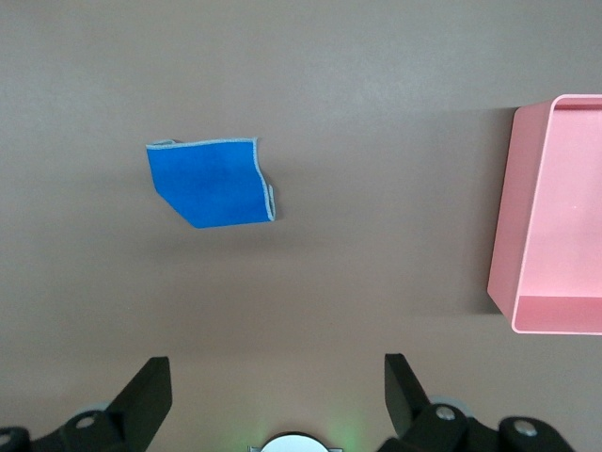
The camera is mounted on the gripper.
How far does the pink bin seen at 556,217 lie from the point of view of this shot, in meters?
About 0.562 meters.
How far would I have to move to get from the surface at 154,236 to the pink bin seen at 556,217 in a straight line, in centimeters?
Close to 64.3 centimeters.
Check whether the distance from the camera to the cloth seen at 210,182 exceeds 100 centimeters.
Nope.
